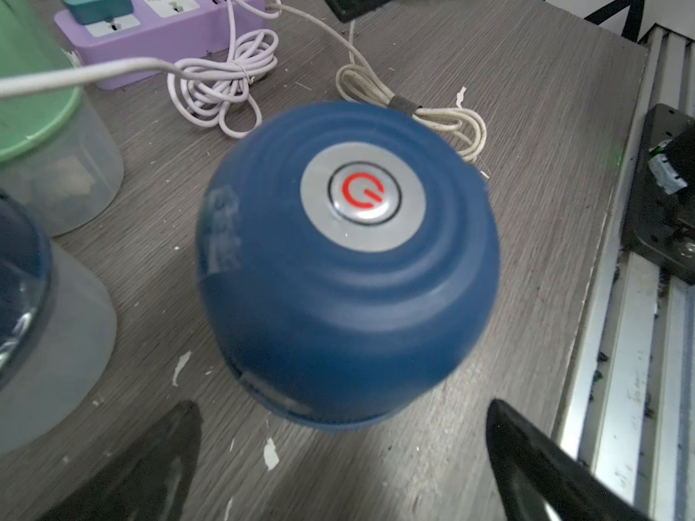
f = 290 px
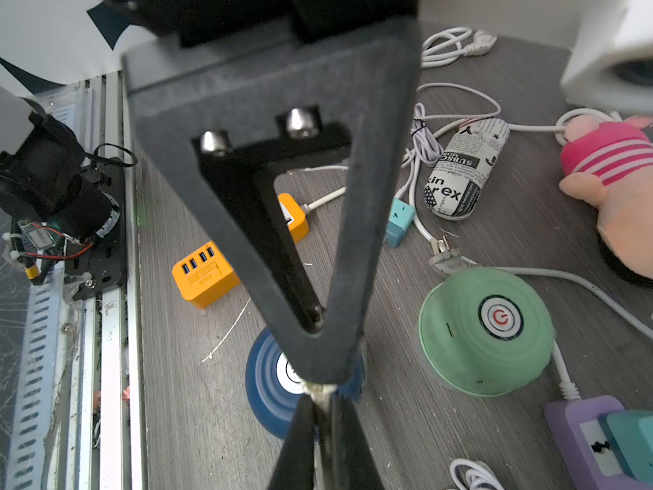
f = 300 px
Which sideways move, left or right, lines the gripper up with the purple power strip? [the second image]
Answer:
right
